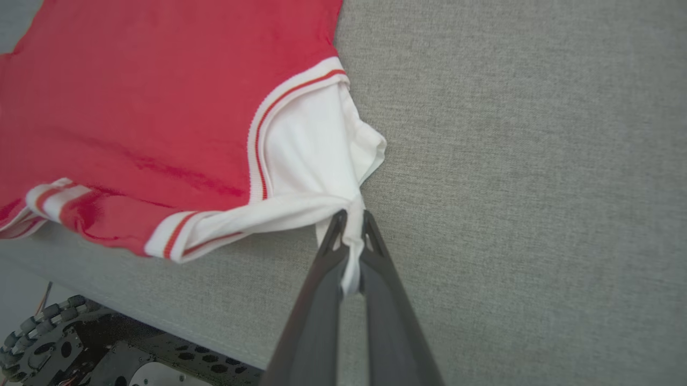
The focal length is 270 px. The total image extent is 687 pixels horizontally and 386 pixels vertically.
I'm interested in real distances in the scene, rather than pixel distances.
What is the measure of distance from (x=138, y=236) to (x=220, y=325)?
69 mm

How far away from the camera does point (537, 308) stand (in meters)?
0.12

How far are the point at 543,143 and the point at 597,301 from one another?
0.267 feet

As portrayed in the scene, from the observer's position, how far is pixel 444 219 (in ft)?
0.45

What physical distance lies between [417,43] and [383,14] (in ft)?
0.10

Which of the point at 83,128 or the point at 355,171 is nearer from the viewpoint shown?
the point at 355,171

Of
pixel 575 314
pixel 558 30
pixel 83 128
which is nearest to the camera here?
pixel 575 314

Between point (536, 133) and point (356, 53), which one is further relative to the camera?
point (356, 53)

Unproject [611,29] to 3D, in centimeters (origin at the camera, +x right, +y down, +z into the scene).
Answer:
(15.3, -9.3, 13.9)

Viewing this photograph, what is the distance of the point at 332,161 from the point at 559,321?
0.441ft

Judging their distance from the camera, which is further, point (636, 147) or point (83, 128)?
point (83, 128)

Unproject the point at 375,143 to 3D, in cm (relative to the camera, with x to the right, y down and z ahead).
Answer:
(1.8, -2.6, 14.1)

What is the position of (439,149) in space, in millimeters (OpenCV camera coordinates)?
(53, -24, 144)

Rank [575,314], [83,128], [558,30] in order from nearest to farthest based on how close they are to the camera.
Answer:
[575,314], [558,30], [83,128]

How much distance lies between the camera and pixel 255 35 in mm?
170

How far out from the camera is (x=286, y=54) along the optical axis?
16.3cm

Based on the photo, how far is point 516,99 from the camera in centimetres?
14.1

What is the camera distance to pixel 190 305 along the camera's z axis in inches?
6.29

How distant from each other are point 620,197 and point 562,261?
4.4 cm

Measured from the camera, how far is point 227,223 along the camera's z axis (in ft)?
0.41

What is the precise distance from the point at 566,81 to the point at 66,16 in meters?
0.37

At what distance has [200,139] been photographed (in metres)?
0.16

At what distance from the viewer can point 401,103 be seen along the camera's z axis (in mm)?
151
